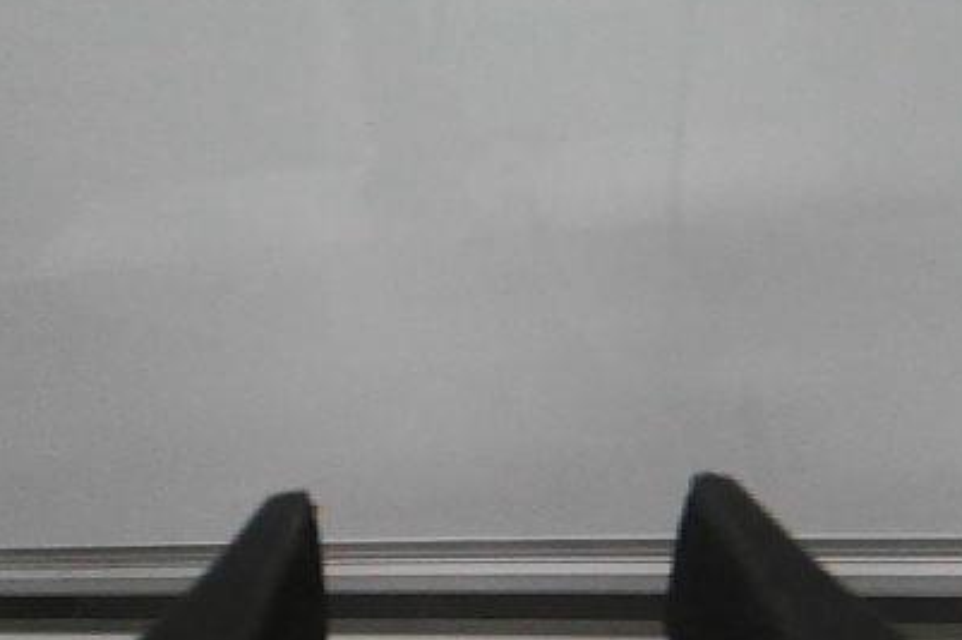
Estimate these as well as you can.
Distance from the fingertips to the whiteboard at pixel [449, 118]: 18.1 cm.
